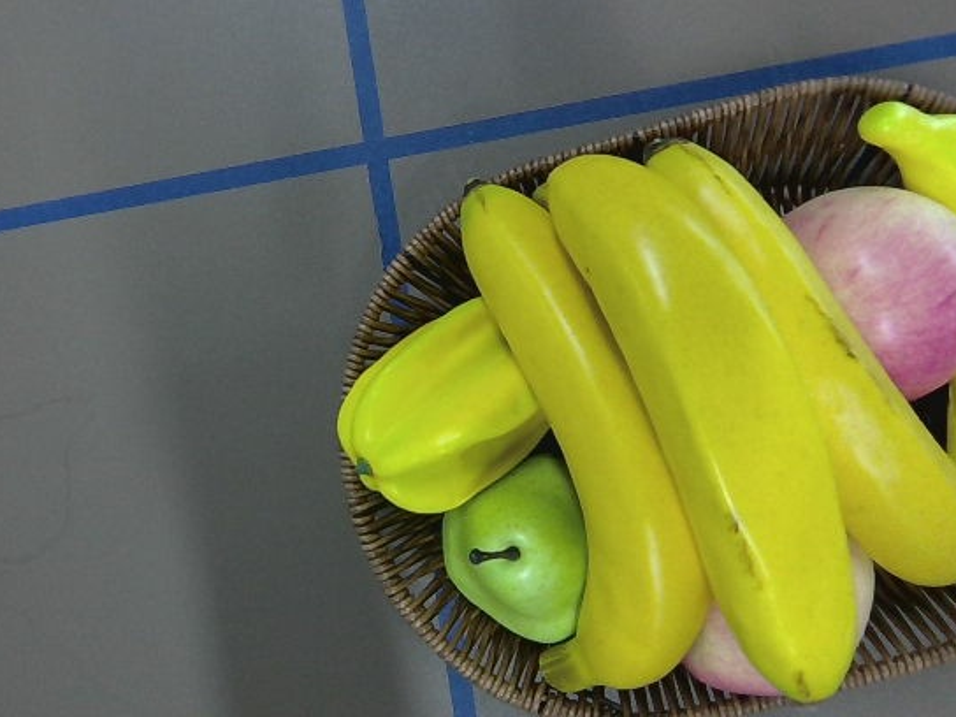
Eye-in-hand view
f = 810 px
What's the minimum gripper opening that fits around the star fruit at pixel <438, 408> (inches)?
3 in.
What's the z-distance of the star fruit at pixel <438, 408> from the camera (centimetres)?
29 cm.
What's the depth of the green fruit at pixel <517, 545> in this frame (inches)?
11 in.
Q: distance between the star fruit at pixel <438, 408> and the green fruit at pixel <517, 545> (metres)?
0.06 m.
